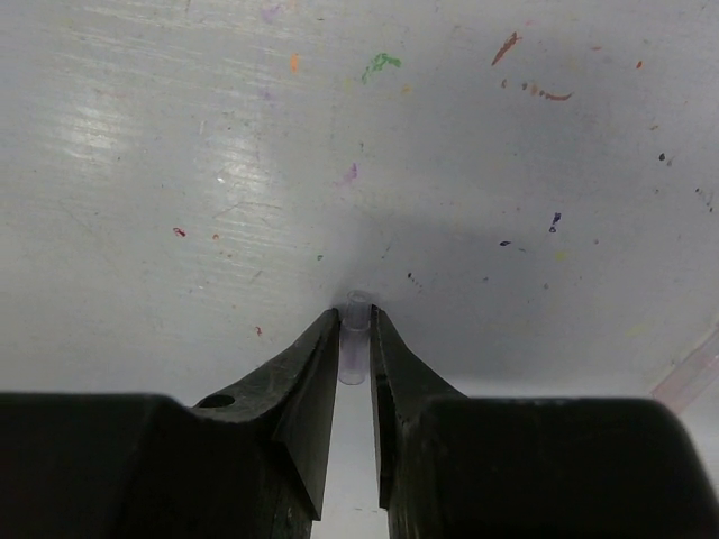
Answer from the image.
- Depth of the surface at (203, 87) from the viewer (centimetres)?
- Close to 11.8 cm.
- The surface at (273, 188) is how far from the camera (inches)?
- The depth is 5.1 in.
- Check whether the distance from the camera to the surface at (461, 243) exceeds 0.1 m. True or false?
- true
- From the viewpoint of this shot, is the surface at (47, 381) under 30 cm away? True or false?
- true
